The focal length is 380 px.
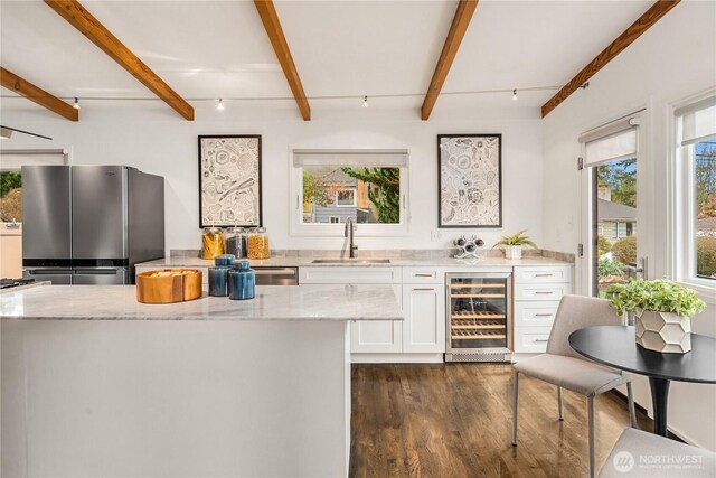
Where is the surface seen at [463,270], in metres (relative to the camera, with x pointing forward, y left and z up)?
(3.38, -0.95, -0.28)

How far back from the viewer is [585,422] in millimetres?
2355

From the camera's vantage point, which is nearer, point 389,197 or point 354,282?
point 354,282

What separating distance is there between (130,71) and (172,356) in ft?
7.84

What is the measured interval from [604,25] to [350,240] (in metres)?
2.63

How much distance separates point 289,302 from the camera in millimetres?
1663

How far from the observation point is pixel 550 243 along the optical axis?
373 centimetres

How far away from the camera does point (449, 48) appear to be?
8.44 ft

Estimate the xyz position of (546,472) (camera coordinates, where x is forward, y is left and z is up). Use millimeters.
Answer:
(1874, -936, -1161)

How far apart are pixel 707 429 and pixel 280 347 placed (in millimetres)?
2239

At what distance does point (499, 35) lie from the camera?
2.60 m

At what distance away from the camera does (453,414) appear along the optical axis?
2.48 metres

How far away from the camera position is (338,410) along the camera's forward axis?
1578 millimetres

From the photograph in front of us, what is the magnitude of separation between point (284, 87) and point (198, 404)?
9.13ft

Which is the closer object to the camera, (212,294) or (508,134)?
(212,294)

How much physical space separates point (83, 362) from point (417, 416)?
188 cm

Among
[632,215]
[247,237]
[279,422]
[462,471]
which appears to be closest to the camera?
[279,422]

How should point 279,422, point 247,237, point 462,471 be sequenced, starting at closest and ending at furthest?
point 279,422 → point 462,471 → point 247,237

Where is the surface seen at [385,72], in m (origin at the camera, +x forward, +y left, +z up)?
(3.13, -0.23, 1.38)

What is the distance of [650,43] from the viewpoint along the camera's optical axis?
2.35 meters

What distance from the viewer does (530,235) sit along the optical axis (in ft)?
12.9

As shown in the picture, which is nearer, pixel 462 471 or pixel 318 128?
pixel 462 471

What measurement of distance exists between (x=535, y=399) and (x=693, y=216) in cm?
152
